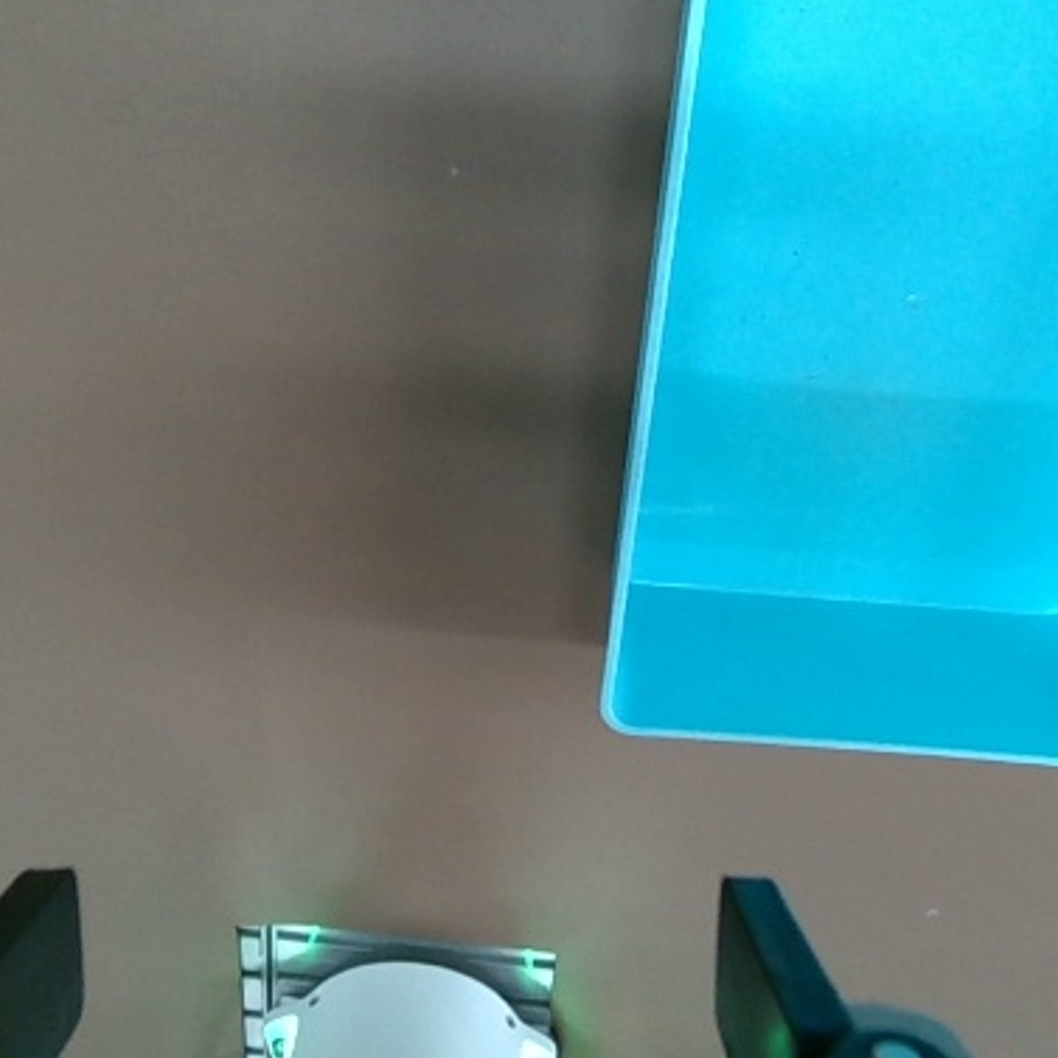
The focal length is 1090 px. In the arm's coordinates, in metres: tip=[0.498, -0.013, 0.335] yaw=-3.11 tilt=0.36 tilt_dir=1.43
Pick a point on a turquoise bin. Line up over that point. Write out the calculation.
Turquoise bin: pixel (1008, 343)
Where the gripper would land: (497, 289)
Offset right in the picture ≈ 0.218 m
Offset up in the picture ≈ -0.021 m
Picture right, in the arm's axes = (cos(yaw), sin(yaw)) = (cos(-3.11), sin(-3.11)) = (-1.000, -0.032)
Picture up, in the arm's axes = (-sin(yaw), cos(yaw)) = (0.032, -1.000)
Move = offset right · picture right + offset up · picture up = 0.218 · (-1.000, -0.032) + (-0.021) · (0.032, -1.000) = (-0.219, 0.014) m
Target = tip + move = (0.498, -0.013) + (-0.219, 0.014) = (0.279, 0.001) m
Length of the move = √((-0.219)² + 0.014²) = 0.219 m
Lined up before the move (within 0.02 m)? 0.219 ≥ 0.02, so no
